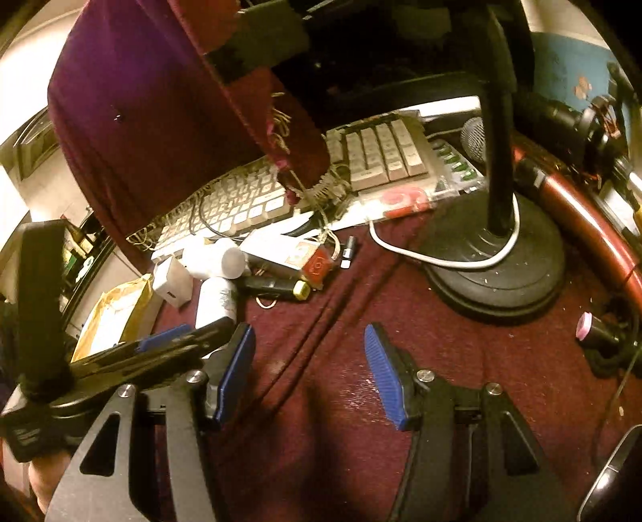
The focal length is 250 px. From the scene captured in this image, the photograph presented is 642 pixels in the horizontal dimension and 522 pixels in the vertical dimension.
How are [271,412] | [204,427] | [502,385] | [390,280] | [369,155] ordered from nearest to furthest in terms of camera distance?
1. [204,427]
2. [502,385]
3. [271,412]
4. [390,280]
5. [369,155]

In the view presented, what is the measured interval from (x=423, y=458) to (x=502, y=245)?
0.123 meters

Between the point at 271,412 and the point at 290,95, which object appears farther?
the point at 290,95

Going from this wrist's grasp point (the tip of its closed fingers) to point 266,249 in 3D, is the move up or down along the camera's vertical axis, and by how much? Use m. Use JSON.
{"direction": "up", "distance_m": 0.048}

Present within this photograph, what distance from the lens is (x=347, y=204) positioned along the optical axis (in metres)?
0.227

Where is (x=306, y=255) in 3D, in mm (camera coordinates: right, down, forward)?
(-3, -6, 179)

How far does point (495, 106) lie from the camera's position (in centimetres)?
6.7

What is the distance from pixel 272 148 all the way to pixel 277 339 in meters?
0.155

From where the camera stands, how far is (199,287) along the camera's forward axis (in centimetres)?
27.1

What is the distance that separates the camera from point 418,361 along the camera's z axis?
4.64 inches

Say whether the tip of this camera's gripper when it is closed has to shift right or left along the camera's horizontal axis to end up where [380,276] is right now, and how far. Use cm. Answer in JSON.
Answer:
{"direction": "right", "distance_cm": 4.8}

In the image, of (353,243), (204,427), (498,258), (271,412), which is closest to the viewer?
(204,427)

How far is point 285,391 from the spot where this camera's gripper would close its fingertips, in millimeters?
48

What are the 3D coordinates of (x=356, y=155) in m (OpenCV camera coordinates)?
(0.048, -0.113, 0.238)

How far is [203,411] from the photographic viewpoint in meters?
0.062

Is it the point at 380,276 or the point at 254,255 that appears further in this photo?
the point at 254,255

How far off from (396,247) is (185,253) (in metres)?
0.235

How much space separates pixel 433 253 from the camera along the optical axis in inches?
5.49

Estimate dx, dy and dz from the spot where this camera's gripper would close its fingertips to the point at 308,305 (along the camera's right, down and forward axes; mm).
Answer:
(-2, -6, 52)

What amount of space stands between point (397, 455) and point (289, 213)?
23.8 cm

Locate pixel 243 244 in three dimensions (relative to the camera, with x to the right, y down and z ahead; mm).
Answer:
(-63, -18, 227)

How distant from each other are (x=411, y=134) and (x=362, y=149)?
57 millimetres

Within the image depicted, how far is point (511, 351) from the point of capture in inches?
3.60

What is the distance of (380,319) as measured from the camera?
14.7 cm

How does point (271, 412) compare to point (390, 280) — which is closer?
point (271, 412)

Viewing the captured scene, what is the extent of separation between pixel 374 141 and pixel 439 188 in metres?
0.097

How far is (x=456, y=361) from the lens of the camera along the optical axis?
0.106 metres
